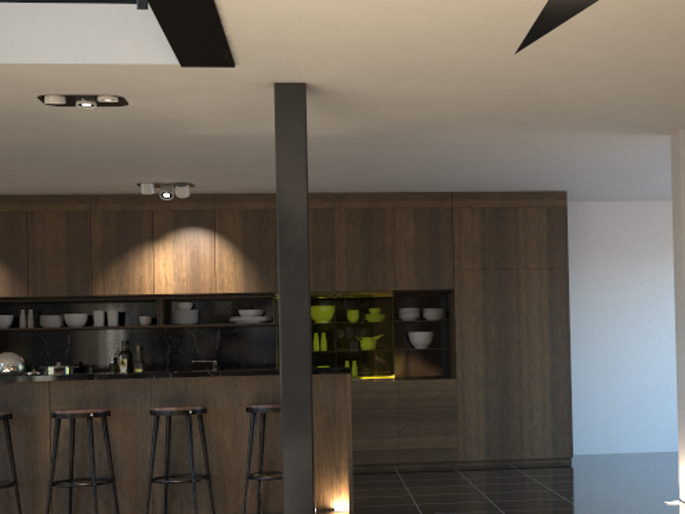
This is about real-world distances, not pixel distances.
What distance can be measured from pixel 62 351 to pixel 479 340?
13.8 feet

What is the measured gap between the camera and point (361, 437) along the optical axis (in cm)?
1182

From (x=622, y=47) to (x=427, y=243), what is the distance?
19.0ft

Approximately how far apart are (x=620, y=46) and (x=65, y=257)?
703cm

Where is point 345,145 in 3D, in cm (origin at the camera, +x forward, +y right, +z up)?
(929, 3, 83)

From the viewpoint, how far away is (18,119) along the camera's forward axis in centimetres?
822

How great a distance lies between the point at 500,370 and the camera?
1189cm

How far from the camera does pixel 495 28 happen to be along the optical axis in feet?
19.5

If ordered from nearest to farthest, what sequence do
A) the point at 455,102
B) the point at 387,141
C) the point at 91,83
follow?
the point at 91,83 < the point at 455,102 < the point at 387,141

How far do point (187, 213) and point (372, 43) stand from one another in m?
6.00

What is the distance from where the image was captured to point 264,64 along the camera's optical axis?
669cm

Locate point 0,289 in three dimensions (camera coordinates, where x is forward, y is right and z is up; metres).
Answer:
(11.89, -3.17, -0.32)

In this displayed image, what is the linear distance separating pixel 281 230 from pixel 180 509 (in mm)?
2819

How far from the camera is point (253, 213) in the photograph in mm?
11979

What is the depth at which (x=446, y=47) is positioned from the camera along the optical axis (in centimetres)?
631

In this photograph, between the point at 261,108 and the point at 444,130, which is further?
the point at 444,130

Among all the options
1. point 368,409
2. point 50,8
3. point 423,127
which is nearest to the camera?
point 50,8

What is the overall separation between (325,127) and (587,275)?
17.1 ft

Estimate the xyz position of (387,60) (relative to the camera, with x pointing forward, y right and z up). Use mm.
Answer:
(6586, 243, 1042)

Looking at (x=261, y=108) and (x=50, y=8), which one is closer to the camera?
(x=50, y=8)

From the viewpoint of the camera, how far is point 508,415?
11851 millimetres

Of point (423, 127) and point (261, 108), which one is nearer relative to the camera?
point (261, 108)

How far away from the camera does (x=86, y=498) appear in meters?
8.91
